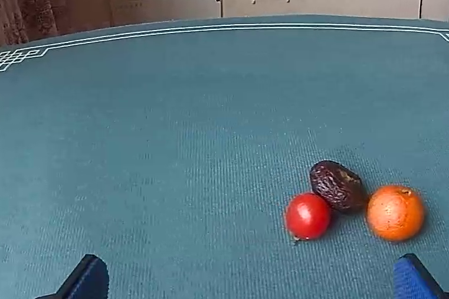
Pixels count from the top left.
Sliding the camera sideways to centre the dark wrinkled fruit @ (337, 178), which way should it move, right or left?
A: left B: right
B
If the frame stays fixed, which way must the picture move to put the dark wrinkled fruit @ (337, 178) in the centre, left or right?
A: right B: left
B
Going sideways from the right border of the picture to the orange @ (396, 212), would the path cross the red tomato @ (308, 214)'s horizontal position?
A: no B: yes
A
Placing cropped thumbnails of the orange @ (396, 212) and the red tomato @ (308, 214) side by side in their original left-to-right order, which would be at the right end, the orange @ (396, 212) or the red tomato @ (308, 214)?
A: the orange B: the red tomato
A
